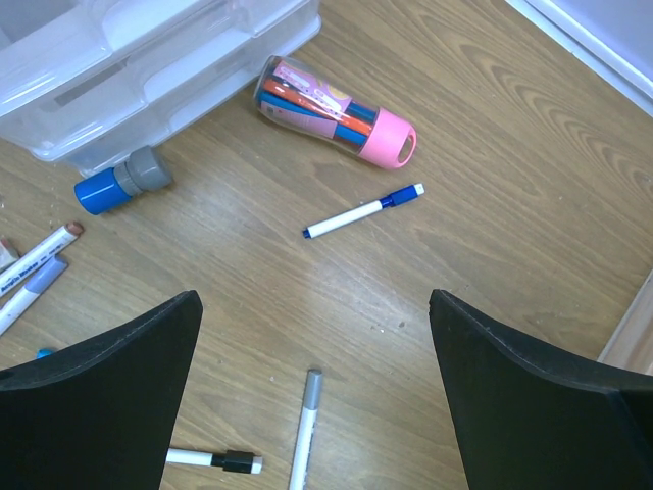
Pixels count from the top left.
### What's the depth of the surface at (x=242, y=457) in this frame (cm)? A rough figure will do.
roughly 32 cm

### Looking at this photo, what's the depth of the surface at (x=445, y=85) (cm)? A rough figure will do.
roughly 37 cm

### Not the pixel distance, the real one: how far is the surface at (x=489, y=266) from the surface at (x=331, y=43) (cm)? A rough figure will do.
roughly 25 cm

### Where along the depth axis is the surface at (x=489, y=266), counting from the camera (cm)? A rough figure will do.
roughly 37 cm

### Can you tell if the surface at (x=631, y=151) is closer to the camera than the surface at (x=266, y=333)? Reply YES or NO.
NO

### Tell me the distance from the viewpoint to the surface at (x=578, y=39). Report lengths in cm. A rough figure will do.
roughly 39 cm

